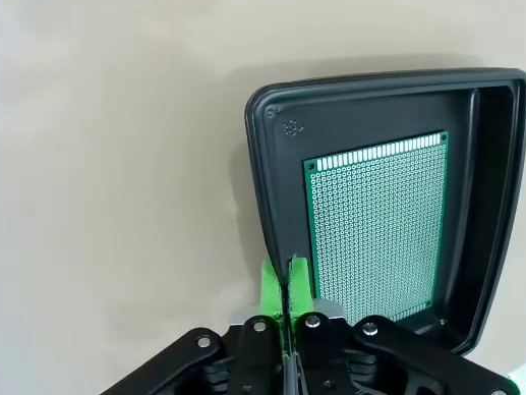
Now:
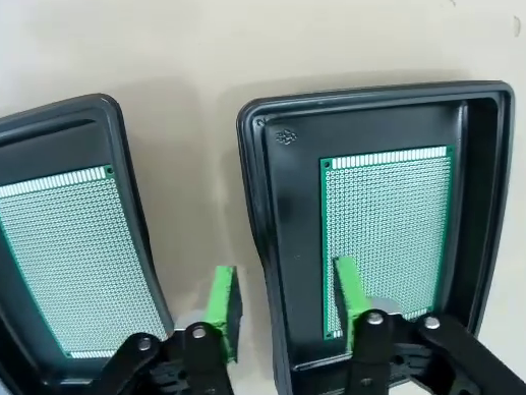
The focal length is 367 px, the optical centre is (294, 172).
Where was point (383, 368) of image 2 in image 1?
on the gripper
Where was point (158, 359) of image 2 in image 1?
on the gripper
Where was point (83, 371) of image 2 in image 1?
out of view
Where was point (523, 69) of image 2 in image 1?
out of view
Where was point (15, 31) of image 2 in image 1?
out of view
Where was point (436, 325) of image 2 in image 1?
on the gripper
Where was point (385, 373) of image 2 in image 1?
on the gripper
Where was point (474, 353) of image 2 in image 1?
on the gripper
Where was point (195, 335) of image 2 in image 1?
on the gripper
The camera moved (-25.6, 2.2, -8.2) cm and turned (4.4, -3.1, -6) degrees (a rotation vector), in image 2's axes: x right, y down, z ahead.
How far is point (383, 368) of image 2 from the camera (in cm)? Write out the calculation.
In image 1: it moves with the camera, so can't triangulate
Depth ~ 8.3 cm
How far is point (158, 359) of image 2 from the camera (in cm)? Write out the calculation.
In image 1: it moves with the camera, so can't triangulate
Depth ~ 9.0 cm
